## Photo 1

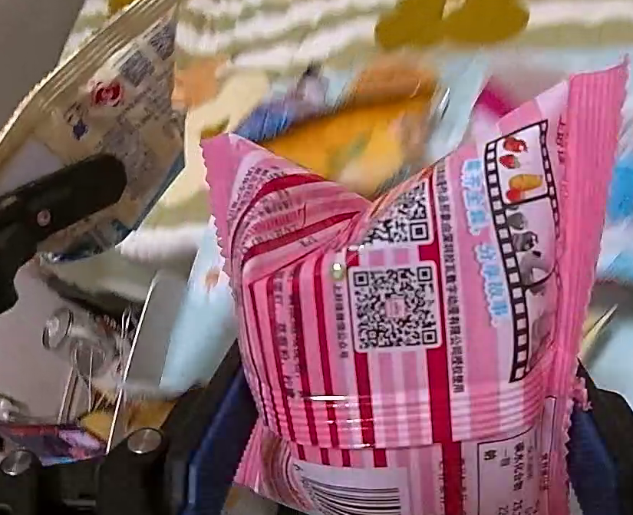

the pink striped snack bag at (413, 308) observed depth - 8.2 cm
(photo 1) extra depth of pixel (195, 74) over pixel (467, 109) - 55.7 cm
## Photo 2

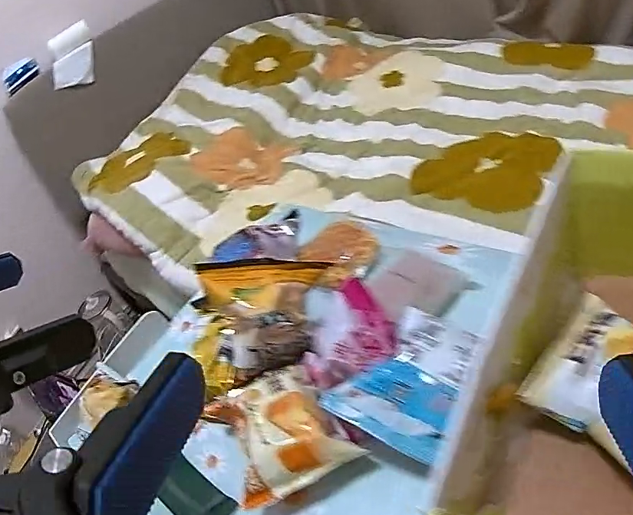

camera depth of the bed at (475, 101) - 101.4 cm
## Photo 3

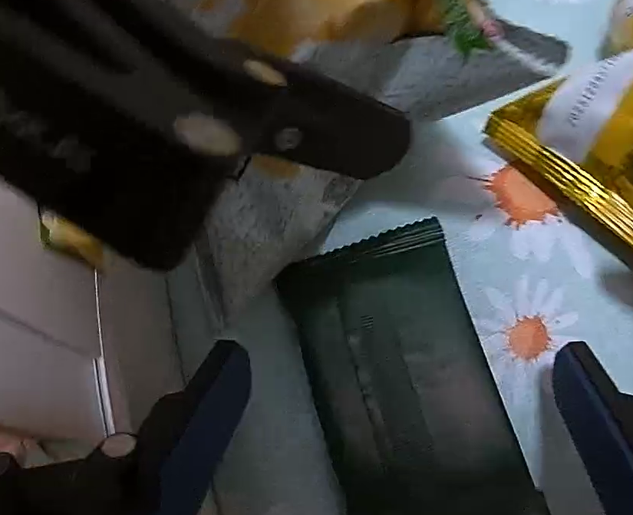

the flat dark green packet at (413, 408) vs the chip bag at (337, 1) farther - the flat dark green packet
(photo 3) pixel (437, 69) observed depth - 10.2 cm
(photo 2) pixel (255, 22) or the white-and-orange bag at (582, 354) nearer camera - the white-and-orange bag at (582, 354)
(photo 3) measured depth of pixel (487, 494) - 10.3 cm
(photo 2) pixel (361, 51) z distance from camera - 140.9 cm
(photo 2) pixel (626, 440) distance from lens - 8.4 cm
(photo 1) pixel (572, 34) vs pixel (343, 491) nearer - pixel (343, 491)
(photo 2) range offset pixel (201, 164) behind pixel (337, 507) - 74.9 cm
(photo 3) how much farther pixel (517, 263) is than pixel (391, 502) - 2.1 cm
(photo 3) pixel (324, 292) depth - 13.7 cm
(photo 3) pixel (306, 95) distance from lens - 8.2 cm
